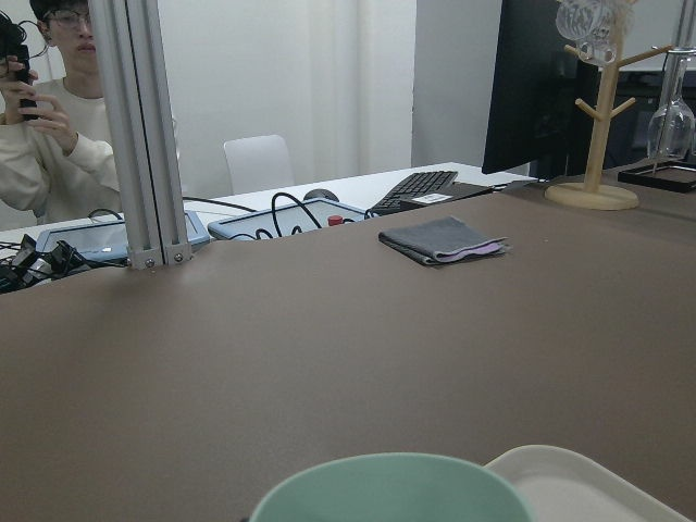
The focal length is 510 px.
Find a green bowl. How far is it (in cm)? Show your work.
Location: (383, 486)
Endpoints: (274, 487), (512, 487)
Size in the image = 512 - 274 = 238 px
True size ≈ 8.9 cm
Distance = focal length · true size / size in the image = 510 · 8.9 / 238 = 19.1 cm
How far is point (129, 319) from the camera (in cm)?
47.3
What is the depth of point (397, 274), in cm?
56.9
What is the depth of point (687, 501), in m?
0.27
